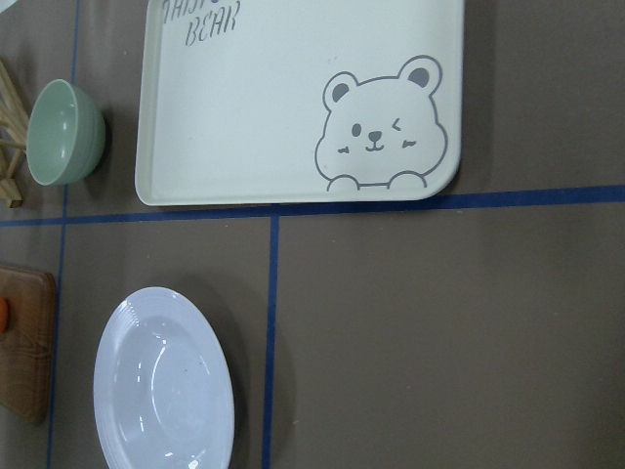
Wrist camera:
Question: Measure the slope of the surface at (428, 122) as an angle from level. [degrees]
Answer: 2

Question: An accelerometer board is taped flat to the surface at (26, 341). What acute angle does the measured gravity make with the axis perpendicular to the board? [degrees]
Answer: 1

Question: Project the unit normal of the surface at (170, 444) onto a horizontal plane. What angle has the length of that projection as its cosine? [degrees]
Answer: 67

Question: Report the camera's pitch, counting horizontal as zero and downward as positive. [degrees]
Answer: 56

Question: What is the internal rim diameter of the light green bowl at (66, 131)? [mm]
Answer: 119

